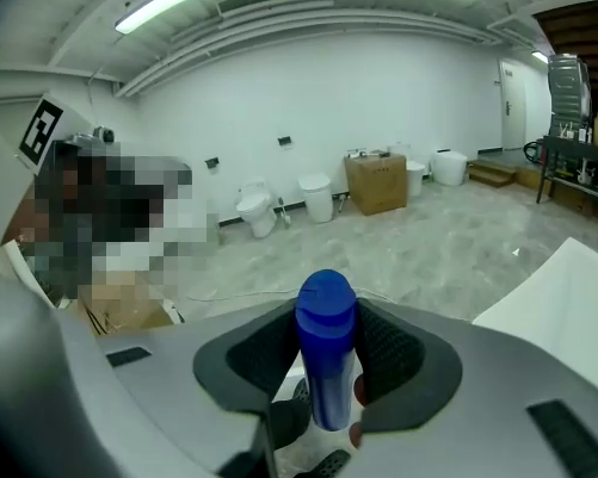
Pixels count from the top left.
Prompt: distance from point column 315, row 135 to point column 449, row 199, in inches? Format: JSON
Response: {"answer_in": 80.4}

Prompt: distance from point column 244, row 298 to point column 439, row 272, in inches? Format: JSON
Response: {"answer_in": 59.9}

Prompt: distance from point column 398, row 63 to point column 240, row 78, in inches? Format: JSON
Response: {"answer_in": 90.9}

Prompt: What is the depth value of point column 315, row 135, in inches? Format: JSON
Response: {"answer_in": 90.3}

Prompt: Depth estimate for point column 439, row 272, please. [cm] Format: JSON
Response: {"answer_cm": 106.4}

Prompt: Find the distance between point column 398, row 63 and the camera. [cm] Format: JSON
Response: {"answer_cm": 165.5}

